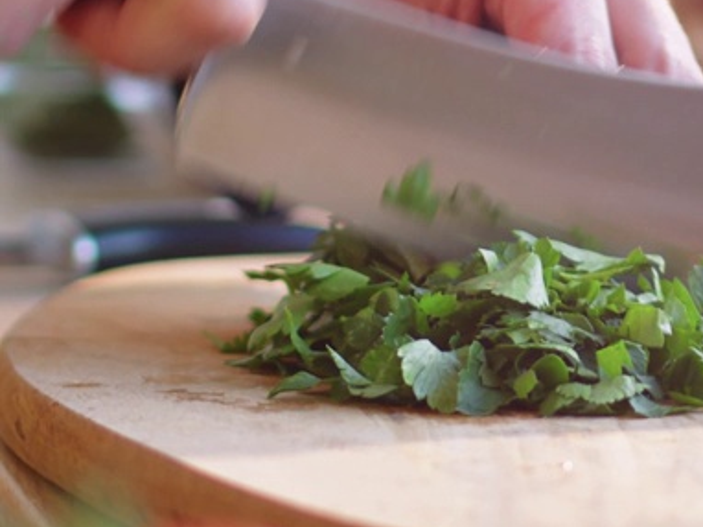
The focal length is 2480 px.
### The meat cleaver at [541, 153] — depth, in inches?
26.5 inches

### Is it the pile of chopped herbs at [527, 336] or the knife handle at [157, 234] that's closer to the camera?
the pile of chopped herbs

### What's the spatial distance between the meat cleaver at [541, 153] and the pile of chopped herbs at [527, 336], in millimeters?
72 millimeters

